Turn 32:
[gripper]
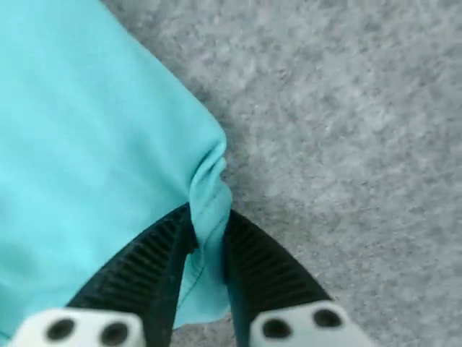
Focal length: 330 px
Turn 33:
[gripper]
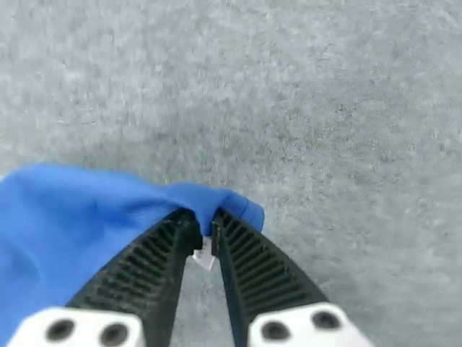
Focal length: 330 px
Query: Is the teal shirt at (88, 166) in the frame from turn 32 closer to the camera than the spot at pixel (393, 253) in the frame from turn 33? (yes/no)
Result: Yes.
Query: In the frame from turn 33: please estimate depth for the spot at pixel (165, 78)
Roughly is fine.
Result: ~278 mm.
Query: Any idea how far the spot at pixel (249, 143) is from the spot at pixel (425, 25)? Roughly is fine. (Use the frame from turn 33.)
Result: ~205 mm.
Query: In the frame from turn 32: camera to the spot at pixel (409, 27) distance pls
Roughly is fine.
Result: ~96 mm.
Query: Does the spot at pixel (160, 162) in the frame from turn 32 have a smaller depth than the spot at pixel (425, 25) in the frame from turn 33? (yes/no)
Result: Yes.
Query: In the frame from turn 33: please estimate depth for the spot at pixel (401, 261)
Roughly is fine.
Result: ~279 mm.
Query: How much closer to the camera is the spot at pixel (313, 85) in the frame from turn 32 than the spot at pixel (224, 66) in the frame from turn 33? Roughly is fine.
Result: 180 mm.
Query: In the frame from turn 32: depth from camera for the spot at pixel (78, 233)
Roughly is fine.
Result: ~126 mm.
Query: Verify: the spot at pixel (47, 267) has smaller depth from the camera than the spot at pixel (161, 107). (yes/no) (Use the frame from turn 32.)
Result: No.
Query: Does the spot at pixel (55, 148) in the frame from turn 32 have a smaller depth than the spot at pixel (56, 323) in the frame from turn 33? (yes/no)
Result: No.
